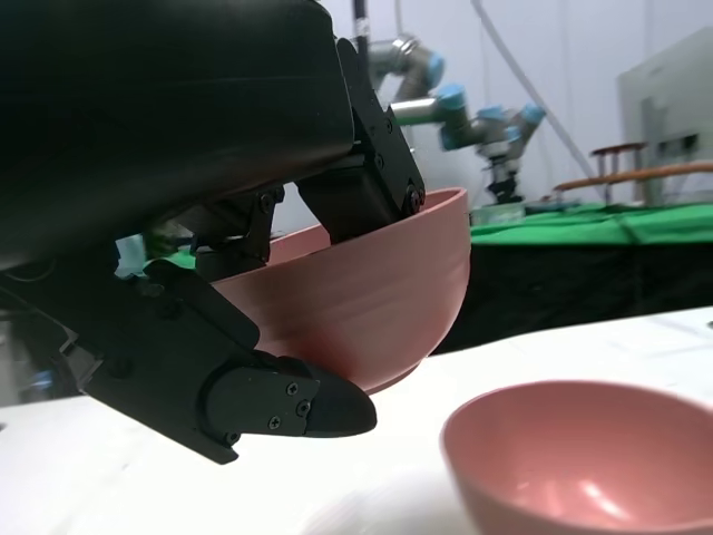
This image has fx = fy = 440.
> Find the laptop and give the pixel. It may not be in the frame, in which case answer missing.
missing
> Point to the held bowl. It may not be in the frame, in which case answer missing.
<368, 294>
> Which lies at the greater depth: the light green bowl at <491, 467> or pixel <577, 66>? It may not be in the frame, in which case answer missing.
missing
